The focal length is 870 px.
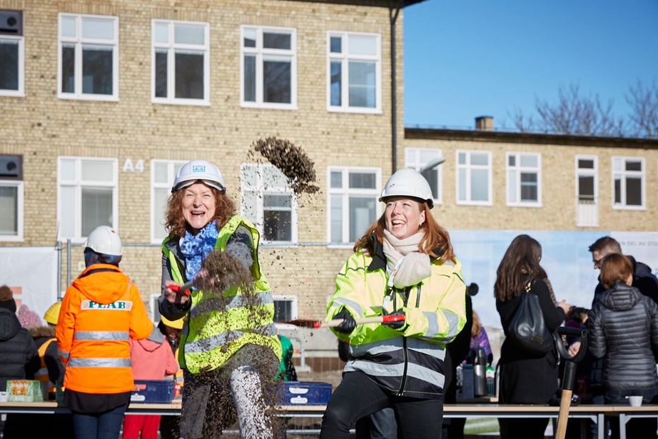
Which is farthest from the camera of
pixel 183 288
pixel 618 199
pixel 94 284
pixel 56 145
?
pixel 618 199

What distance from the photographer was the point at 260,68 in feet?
75.9

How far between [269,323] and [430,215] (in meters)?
1.18

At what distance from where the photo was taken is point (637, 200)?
33.4 meters

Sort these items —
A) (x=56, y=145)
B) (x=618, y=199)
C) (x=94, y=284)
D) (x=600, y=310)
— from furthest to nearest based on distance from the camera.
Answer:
(x=618, y=199) > (x=56, y=145) > (x=600, y=310) > (x=94, y=284)

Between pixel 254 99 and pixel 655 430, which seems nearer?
pixel 655 430

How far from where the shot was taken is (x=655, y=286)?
9.23 meters

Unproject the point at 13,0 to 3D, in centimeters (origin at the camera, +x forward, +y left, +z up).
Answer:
(2164, 785, 546)

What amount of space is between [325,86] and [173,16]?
441cm

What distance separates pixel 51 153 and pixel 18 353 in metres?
13.9

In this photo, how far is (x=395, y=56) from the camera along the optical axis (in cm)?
2398

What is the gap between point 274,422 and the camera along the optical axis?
5.30 m

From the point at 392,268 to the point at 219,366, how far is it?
1157 millimetres

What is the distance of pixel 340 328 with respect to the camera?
474 centimetres

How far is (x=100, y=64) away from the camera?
22194 mm

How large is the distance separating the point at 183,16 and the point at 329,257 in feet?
24.1

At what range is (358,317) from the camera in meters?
4.83

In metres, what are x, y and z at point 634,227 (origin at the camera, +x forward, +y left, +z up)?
(33.11, -11.65, -0.30)

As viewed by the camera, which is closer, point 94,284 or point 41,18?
point 94,284

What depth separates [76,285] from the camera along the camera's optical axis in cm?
658

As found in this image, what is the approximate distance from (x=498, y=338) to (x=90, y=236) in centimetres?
602

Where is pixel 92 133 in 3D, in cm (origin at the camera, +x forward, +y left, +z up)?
(2194, 597, 216)

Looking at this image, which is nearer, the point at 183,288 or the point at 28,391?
the point at 183,288
